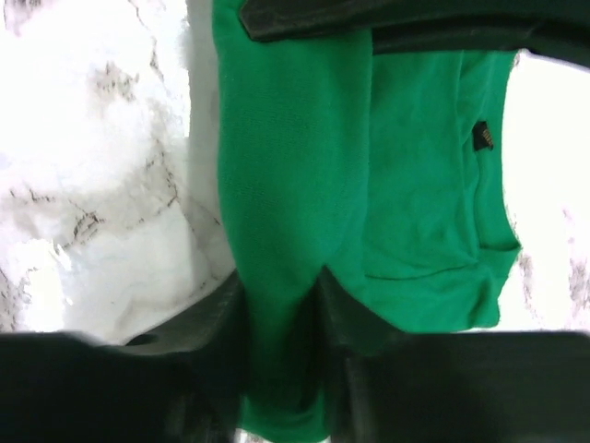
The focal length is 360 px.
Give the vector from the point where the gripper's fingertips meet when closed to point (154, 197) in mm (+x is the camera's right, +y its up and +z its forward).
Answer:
(-58, 31, 12)

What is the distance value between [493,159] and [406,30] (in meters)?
0.154

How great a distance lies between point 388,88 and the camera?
0.180 meters

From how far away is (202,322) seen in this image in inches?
3.42

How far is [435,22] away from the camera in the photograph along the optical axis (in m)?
0.096

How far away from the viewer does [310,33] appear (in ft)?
0.367

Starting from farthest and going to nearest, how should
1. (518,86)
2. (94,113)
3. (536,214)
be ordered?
(536,214), (518,86), (94,113)

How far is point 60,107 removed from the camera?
0.471 feet

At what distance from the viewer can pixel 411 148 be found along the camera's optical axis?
19.5 centimetres

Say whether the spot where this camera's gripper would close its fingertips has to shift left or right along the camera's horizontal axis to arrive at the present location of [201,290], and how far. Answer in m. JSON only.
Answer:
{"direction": "left", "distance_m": 0.040}

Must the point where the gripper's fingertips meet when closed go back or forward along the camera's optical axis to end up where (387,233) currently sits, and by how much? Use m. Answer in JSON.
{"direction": "forward", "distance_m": 0.046}

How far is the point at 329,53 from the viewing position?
0.117 metres

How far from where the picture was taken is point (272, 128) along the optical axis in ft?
0.381

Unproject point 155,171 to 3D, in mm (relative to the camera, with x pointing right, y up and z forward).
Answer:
(-63, 23, 160)

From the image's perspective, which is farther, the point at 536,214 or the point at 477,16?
the point at 536,214

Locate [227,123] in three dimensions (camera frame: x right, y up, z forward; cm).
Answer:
(-2.3, 3.2, 11.7)

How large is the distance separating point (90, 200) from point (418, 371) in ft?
0.511

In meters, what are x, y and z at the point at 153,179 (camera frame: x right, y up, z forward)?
(-0.064, 0.019, 0.160)

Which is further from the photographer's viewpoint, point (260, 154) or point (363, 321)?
point (260, 154)

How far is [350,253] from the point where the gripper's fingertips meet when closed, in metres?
0.033

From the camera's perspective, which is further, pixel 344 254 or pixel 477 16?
pixel 344 254

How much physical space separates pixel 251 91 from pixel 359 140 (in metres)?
0.041

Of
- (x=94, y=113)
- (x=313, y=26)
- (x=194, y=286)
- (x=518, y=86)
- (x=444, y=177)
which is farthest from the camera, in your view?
(x=518, y=86)

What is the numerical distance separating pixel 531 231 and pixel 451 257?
94 mm

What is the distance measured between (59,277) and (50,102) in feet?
0.232

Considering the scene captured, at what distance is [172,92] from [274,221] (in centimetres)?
8.5

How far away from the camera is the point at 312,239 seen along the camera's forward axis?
0.400 ft
